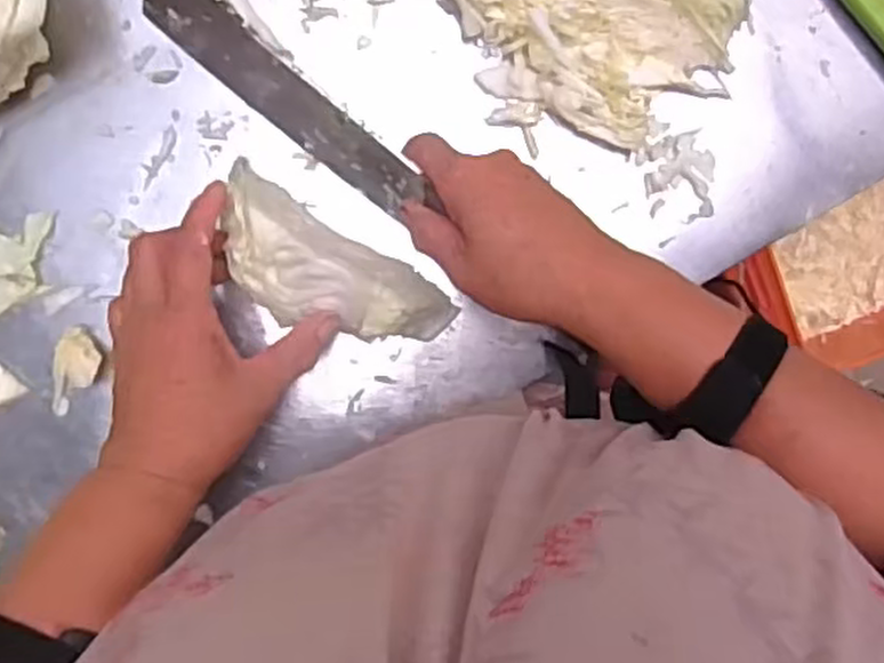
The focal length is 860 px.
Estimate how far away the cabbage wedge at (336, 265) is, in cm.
47.8
